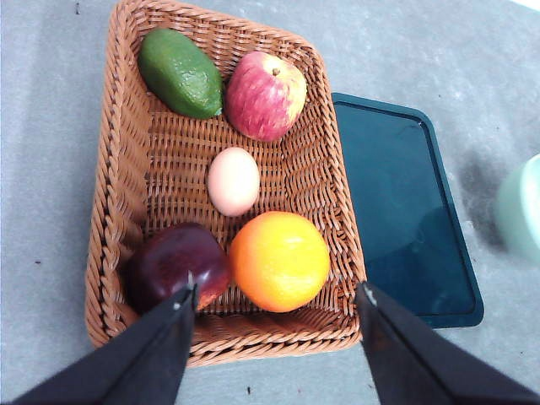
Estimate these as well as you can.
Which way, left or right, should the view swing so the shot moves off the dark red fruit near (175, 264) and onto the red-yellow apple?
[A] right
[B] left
[A] right

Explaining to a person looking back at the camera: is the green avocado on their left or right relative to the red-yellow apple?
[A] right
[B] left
[A] right

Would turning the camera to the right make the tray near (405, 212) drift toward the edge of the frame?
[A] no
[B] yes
[A] no

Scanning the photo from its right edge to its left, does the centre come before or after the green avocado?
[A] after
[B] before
[B] before

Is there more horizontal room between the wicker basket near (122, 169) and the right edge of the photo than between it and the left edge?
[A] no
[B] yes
[B] yes

